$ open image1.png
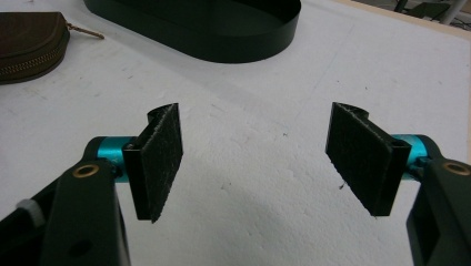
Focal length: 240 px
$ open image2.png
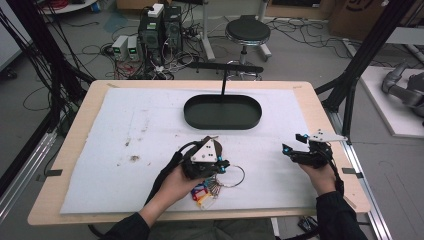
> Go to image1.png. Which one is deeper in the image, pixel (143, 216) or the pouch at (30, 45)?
the pouch at (30, 45)
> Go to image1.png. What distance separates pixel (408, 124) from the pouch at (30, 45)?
32.0 cm
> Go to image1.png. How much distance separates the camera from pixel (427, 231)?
6.5 cm
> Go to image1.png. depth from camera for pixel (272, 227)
13.6 cm
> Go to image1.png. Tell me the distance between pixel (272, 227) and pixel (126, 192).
8.8 cm
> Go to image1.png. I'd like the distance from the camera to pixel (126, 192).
14.2 cm
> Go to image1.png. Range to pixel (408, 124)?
19.1 cm
